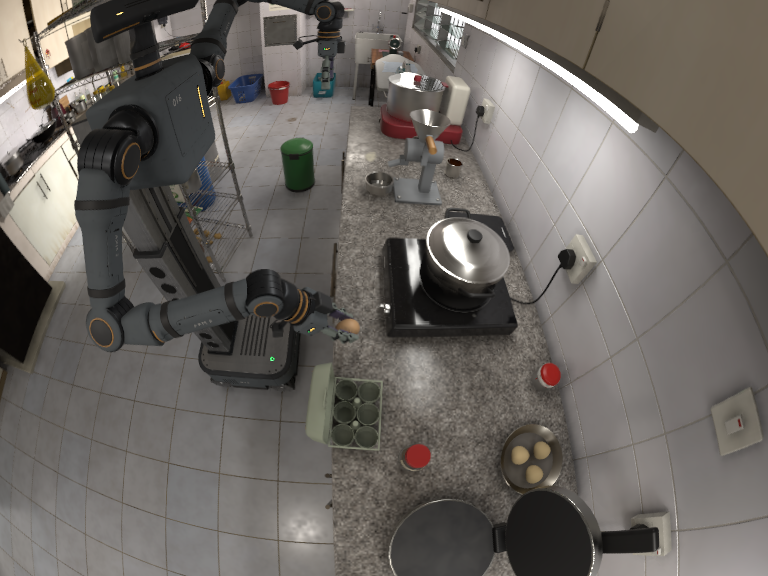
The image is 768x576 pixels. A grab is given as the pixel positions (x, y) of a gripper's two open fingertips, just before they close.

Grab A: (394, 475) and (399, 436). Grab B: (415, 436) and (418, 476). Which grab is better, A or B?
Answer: B

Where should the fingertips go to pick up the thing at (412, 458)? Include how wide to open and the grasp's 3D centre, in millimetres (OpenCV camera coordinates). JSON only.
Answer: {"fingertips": [[409, 441], [420, 471]], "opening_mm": 66, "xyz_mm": [62, 334, 552]}

